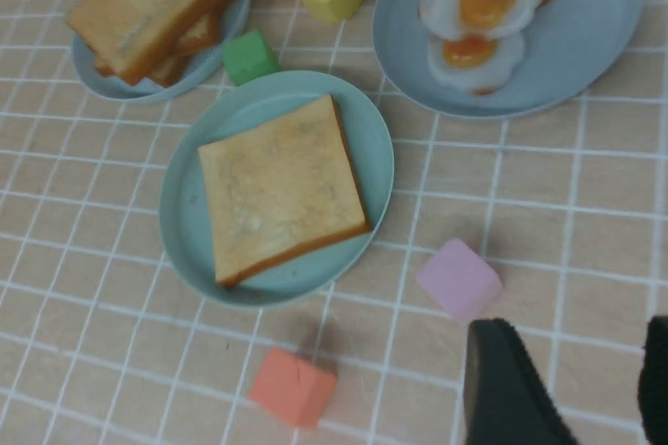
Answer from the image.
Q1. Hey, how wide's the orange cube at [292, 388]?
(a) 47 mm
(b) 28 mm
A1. a

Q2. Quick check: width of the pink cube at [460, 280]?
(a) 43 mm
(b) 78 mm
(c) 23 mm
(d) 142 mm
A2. a

